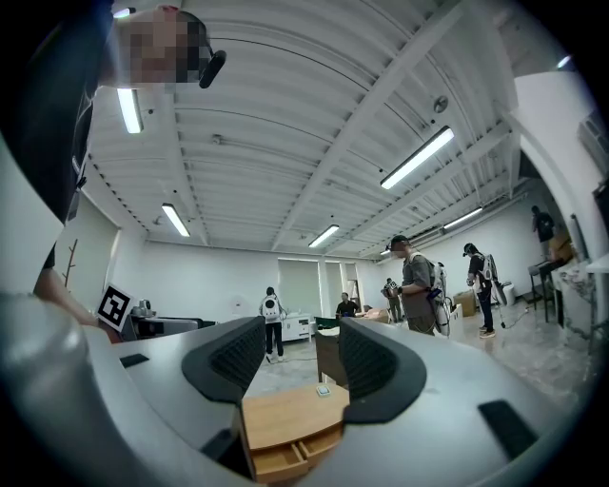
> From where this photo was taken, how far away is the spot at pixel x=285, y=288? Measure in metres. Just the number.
4.1
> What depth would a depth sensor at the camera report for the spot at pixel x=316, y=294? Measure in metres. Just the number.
4.5
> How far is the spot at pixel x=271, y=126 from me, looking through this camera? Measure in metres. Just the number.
1.3
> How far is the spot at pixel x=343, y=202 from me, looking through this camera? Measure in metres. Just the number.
2.6
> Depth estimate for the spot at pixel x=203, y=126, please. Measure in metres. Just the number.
1.1
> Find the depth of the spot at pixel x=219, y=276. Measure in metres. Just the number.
3.4
